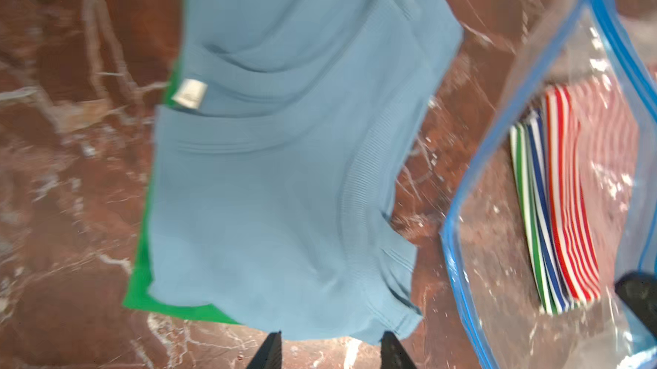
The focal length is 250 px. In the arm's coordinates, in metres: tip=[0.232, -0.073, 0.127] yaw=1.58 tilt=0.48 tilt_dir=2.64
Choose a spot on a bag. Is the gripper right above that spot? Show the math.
Bag: pixel (561, 355)
Where the gripper would land: (295, 260)
Gap right in the image ≈ 0.306 m
Gap up in the image ≈ -0.124 m
Image right, in the arm's axes = (cos(yaw), sin(yaw)) = (cos(1.58), sin(1.58)) = (-0.009, 1.000)
Image up, in the arm's axes = (-sin(yaw), cos(yaw)) = (-1.000, -0.009)
Move = gap right · image right + gap up · image up = 0.306 · (-0.009, 1.000) + (-0.124) · (-1.000, -0.009) = (0.121, 0.307) m
Target = tip + move = (0.232, -0.073) + (0.121, 0.307) = (0.353, 0.234) m
Length of the move = √(0.121² + 0.307²) = 0.330 m
Lined up (within 0.02 m)? 0.330 ≥ 0.02, so no
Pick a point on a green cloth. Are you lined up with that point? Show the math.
Green cloth: pixel (138, 301)
Where the gripper would land: (295, 260)
Gap right in the image ≈ -0.117 m
Gap up in the image ≈ -0.021 m
Image right, in the arm's axes = (cos(yaw), sin(yaw)) = (cos(1.58), sin(1.58)) = (-0.009, 1.000)
Image up, in the arm's axes = (-sin(yaw), cos(yaw)) = (-1.000, -0.009)
Move = gap right · image right + gap up · image up = -0.117 · (-0.009, 1.000) + (-0.021) · (-1.000, -0.009) = (0.022, -0.117) m
Target = tip + move = (0.232, -0.073) + (0.022, -0.117) = (0.254, -0.190) m
Length of the move = √(0.022² + (-0.117)²) = 0.119 m
Lined up (within 0.02 m)? 0.119 ≥ 0.02, so no
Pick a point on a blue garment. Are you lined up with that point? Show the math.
Blue garment: pixel (296, 58)
Where the gripper would land: (295, 260)
Gap right in the image ≈ -0.003 m
Gap up in the image ≈ 0.138 m
Image right, in the arm's axes = (cos(yaw), sin(yaw)) = (cos(1.58), sin(1.58)) = (-0.009, 1.000)
Image up, in the arm's axes = (-sin(yaw), cos(yaw)) = (-1.000, -0.009)
Move = gap right · image right + gap up · image up = -0.003 · (-0.009, 1.000) + 0.138 · (-1.000, -0.009) = (-0.138, -0.004) m
Target = tip + move = (0.232, -0.073) + (-0.138, -0.004) = (0.094, -0.077) m
Length of the move = √((-0.138)² + (-0.004)²) = 0.138 m
Lined up (within 0.02 m)? 0.138 ≥ 0.02, so no
